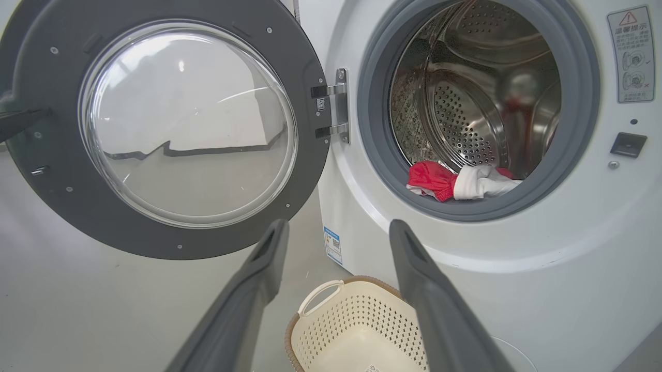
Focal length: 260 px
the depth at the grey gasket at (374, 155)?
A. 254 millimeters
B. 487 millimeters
B
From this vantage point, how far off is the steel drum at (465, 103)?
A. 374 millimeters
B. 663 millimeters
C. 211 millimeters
B
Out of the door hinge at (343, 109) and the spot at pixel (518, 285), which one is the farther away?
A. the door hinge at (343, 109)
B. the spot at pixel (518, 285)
A
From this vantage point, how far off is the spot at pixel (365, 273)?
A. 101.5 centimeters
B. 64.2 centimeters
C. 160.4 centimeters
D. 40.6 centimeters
B
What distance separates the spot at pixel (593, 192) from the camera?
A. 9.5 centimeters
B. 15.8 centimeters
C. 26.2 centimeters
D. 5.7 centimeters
C
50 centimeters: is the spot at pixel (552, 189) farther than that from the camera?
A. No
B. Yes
A
